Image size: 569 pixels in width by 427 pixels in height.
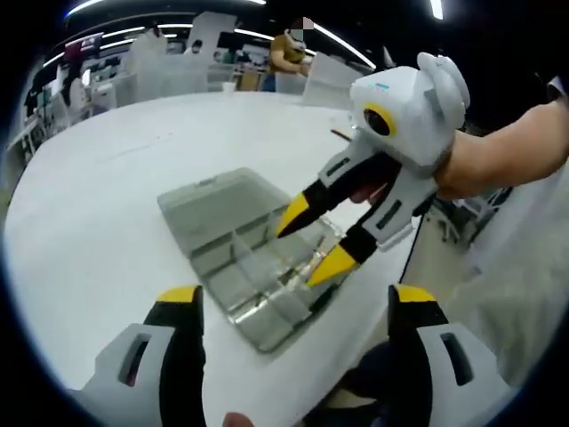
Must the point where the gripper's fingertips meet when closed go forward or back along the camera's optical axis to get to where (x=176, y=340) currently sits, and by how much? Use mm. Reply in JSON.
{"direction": "back", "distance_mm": 76}

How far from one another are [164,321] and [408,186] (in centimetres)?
16.9

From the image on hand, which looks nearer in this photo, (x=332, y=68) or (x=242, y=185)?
(x=242, y=185)

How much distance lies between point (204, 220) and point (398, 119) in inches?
9.27

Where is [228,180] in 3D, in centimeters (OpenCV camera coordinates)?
(-10.7, -4.4, 29.5)

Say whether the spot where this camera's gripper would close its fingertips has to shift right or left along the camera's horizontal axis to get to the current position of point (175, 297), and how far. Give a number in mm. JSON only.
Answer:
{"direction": "left", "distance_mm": 60}

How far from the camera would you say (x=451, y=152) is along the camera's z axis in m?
0.105

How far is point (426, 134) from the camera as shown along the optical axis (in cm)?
8.3

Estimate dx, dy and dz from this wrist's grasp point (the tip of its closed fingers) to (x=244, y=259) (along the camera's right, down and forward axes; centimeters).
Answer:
(-5.0, 0.7, 7.1)

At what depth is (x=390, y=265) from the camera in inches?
10.89

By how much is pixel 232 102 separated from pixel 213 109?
16.6 cm

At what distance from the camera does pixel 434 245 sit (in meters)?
1.747

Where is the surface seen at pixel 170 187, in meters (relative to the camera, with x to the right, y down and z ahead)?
(-0.212, -0.034, 0.276)

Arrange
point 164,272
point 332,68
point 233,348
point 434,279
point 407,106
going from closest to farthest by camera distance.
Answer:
1. point 407,106
2. point 233,348
3. point 164,272
4. point 332,68
5. point 434,279

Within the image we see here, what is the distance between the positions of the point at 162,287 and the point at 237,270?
3.80 inches

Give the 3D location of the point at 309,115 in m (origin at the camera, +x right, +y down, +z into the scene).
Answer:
(0.085, -0.465, 0.881)

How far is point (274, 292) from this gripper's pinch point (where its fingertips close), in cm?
7.4

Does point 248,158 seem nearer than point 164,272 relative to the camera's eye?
No

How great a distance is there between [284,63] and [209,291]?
148.7 centimetres

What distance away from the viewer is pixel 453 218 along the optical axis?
2.132m

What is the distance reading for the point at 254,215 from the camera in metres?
0.266

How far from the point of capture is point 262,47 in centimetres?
311.2

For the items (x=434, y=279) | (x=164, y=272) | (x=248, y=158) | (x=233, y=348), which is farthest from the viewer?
(x=434, y=279)

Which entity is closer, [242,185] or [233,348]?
[233,348]

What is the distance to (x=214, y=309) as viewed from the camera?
0.167 metres

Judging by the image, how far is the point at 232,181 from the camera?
0.984 ft

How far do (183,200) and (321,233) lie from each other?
0.664 ft
